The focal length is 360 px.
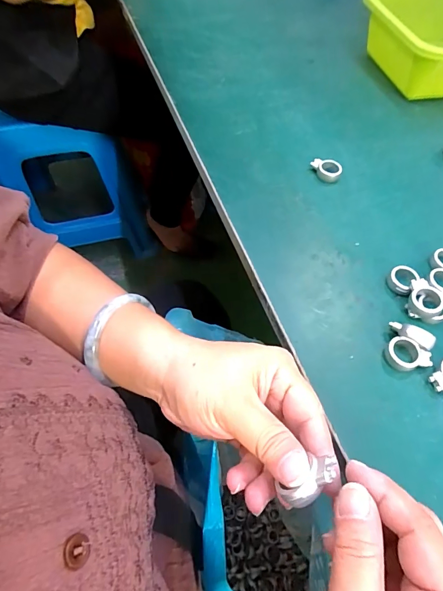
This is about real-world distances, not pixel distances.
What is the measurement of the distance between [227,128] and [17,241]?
26.7 centimetres

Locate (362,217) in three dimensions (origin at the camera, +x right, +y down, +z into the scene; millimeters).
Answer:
(146, -80, 355)

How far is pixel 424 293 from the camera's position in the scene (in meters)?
0.293

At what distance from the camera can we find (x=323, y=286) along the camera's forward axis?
1.019 feet

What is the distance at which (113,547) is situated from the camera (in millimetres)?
182

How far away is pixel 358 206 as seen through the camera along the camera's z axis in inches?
14.31

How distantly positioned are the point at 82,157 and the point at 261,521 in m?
1.176

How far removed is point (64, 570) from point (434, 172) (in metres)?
0.476

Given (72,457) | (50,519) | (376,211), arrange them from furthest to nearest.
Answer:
(376,211), (72,457), (50,519)

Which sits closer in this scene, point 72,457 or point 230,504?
point 72,457

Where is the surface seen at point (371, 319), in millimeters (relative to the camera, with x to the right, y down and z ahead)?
(130, 19, 298)

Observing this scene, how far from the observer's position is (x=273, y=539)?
753 millimetres

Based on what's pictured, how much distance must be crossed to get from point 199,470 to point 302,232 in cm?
39.0

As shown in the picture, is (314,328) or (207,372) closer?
(207,372)

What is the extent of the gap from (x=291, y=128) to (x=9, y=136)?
0.683 metres

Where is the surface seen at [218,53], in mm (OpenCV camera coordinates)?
(0, -351, 512)

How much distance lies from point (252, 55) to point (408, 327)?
1.537ft

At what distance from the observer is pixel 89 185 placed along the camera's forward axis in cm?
131.6

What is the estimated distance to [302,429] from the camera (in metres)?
0.200

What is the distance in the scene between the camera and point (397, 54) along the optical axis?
44.7 centimetres

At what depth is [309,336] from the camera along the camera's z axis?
286 millimetres

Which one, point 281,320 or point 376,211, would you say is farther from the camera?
point 376,211

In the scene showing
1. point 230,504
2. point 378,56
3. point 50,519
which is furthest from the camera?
point 230,504
